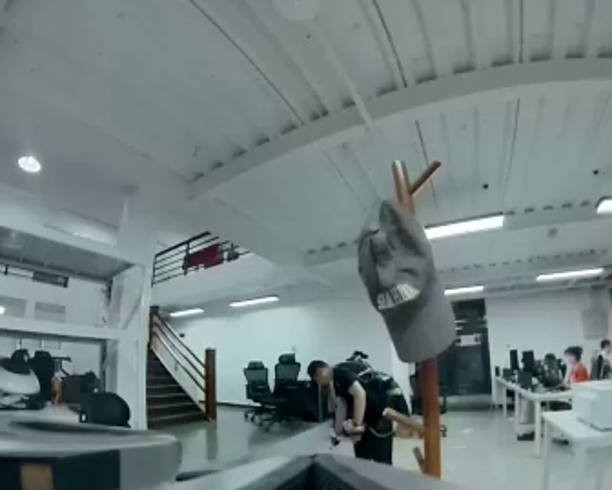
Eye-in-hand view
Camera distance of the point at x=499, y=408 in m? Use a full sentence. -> The point at x=499, y=408 lies at roughly 3.63 m from the camera.
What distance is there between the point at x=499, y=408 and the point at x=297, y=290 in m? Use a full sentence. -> The segment joining the point at x=499, y=408 and the point at x=297, y=290 has a length of 4.25 m.
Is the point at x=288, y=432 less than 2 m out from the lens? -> No
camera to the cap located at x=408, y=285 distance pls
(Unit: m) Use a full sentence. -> The camera's distance to the cap located at x=408, y=285 comes out to 0.40 m.
